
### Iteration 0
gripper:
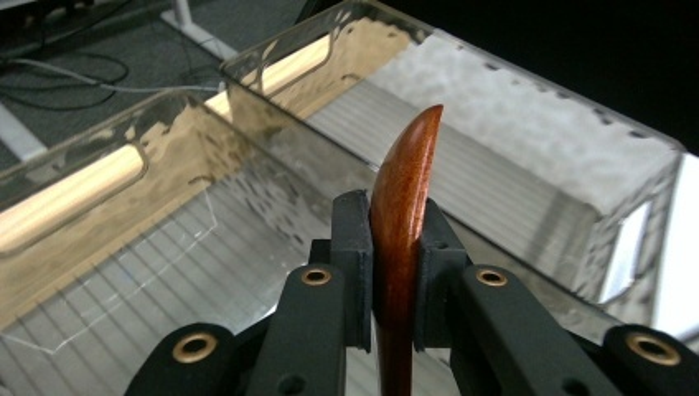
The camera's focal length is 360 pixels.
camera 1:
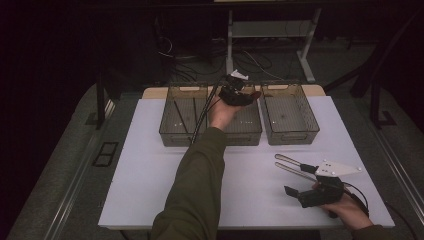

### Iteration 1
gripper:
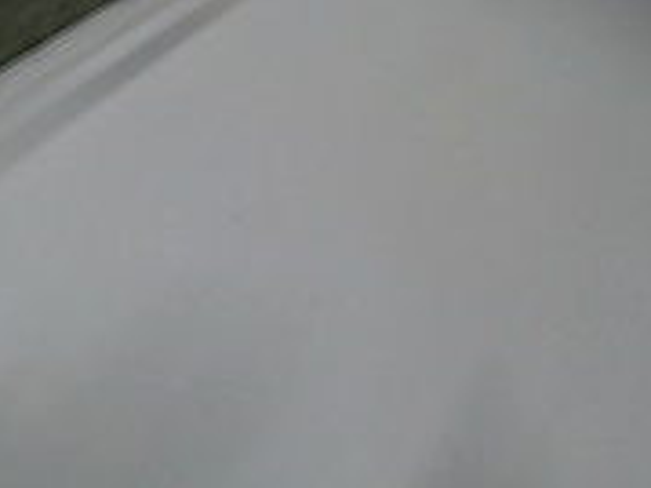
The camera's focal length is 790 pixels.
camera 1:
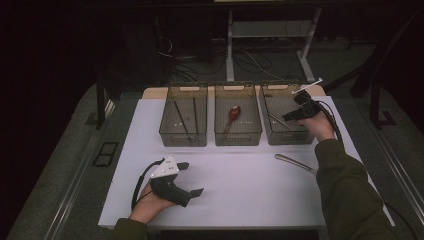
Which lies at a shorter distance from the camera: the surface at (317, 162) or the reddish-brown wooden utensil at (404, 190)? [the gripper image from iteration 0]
It looks like the reddish-brown wooden utensil at (404, 190) is nearer.

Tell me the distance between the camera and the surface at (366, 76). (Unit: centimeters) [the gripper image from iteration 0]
The surface at (366, 76) sits about 35.0 cm away.

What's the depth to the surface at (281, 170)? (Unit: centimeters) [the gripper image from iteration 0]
That's 18.5 cm.

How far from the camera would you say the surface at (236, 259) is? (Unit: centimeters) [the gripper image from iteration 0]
Somewhere near 22.6 cm.

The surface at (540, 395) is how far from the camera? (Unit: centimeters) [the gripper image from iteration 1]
Estimated at 17.9 cm.

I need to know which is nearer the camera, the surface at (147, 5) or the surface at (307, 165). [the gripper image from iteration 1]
the surface at (307, 165)

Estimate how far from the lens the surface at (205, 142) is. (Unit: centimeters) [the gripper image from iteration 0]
It's 22.9 cm away.

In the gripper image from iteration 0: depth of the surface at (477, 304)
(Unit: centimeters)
The surface at (477, 304) sits about 6.4 cm away.

